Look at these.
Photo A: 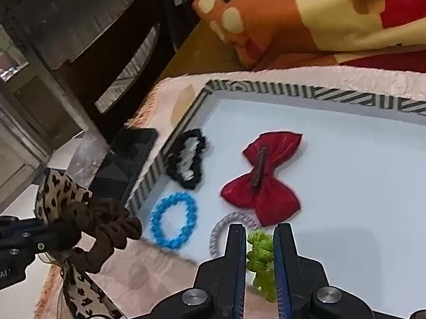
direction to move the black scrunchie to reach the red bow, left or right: right
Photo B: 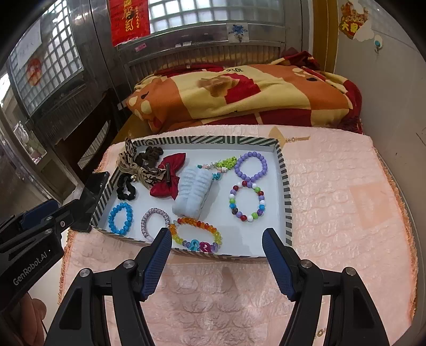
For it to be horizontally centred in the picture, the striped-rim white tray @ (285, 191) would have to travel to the left.
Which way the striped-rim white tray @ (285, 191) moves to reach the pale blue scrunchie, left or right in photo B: left.
